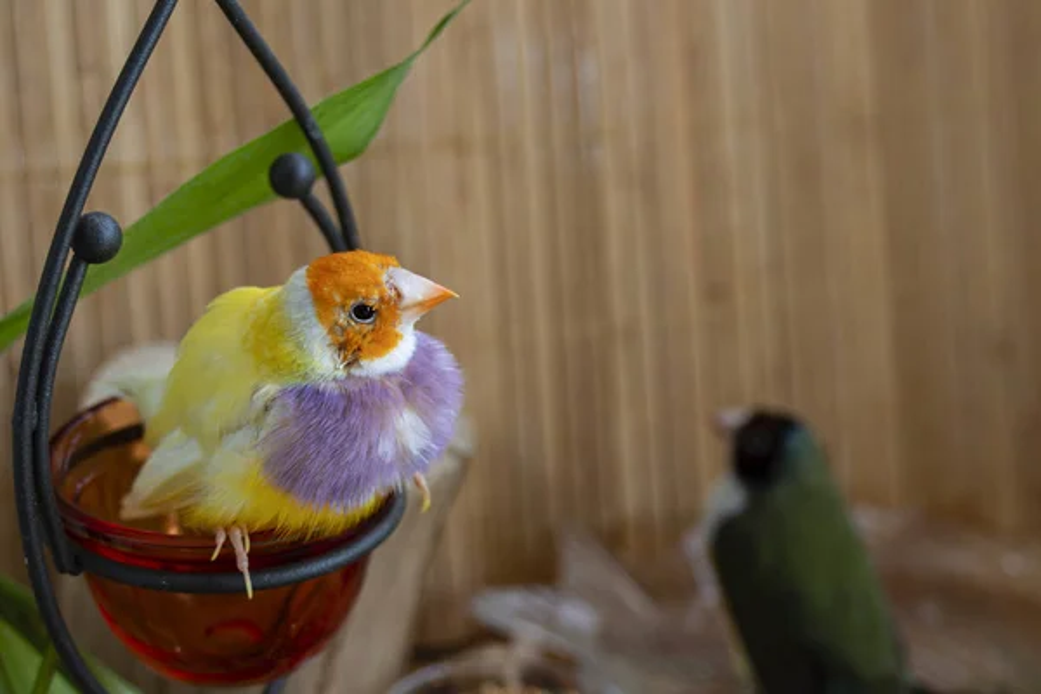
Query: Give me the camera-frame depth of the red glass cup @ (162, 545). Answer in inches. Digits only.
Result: 12.6
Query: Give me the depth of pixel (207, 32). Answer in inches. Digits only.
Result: 18.7
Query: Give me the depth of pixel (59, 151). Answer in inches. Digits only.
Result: 17.6
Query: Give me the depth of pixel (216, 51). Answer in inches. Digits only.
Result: 18.8
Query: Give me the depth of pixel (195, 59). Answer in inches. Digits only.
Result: 18.7
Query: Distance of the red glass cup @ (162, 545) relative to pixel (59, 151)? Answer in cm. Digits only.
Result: 16.3
